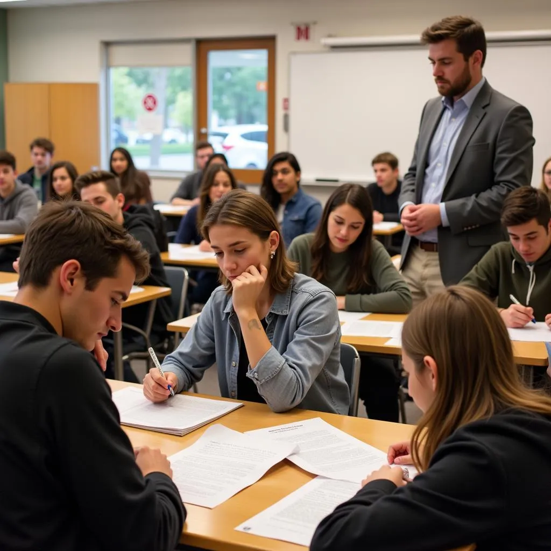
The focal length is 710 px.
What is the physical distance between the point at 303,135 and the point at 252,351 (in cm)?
665

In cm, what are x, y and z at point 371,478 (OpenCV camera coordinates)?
(19, 40, 140)

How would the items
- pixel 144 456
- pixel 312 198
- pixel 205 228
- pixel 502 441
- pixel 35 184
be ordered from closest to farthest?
pixel 502 441, pixel 144 456, pixel 205 228, pixel 312 198, pixel 35 184

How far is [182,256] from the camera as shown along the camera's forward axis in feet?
14.9

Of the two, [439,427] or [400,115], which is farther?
[400,115]

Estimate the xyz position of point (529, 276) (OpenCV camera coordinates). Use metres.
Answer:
(1.10, 0.00, 3.08)

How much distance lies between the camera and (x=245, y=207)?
208 cm

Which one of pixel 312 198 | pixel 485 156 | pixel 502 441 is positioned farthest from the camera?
pixel 312 198

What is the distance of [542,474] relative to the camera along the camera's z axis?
1156 millimetres

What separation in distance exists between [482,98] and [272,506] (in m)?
2.33

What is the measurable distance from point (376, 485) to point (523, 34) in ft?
22.1

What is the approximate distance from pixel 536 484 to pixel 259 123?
7.83 m

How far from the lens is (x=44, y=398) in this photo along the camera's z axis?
42.3 inches

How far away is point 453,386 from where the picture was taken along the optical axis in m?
1.26

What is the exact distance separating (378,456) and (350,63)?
6912 millimetres

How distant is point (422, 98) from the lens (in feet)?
25.1

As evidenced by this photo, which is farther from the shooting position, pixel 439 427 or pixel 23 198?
pixel 23 198

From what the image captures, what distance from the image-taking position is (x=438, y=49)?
3.04 metres

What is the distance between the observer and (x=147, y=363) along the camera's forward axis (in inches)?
143

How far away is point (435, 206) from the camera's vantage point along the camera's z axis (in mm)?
3080

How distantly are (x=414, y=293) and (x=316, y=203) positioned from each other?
187 centimetres

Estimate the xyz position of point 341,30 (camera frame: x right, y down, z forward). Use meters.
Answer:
(0.74, -2.73, 7.94)

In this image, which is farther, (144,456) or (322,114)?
(322,114)
